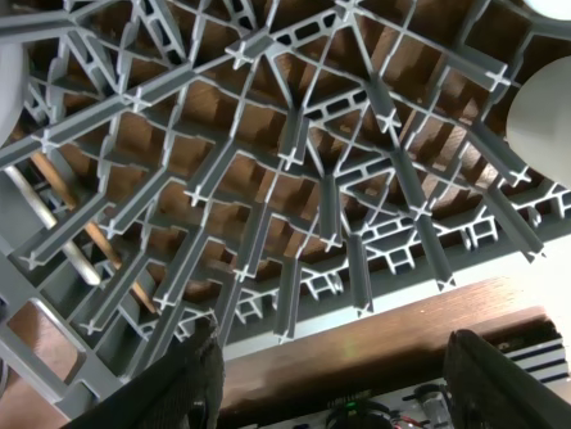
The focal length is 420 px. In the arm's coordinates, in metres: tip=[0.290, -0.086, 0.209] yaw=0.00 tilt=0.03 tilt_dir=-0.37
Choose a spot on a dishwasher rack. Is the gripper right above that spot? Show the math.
Dishwasher rack: pixel (315, 159)
Going straight down, the gripper lands at: (328, 121)
Gap right in the image: about -0.009 m
Gap up in the image: about -0.026 m
Image right, in the arm's axes = (cos(yaw), sin(yaw)) = (cos(0.00), sin(0.00)) = (1.000, 0.000)
Image up, in the arm's axes = (-sin(yaw), cos(yaw)) = (0.000, 1.000)
Move = gap right * image right + gap up * image up = -0.009 * (1.000, 0.000) + (-0.026) * (0.000, 1.000) = (-0.009, -0.026) m
New position = tip + move = (0.290, -0.086) + (-0.009, -0.026) = (0.281, -0.112) m
Distance to move = sqrt((-0.009)^2 + (-0.026)^2) = 0.028 m
Lined up (within 0.02 m)? 0.028 >= 0.02, so no
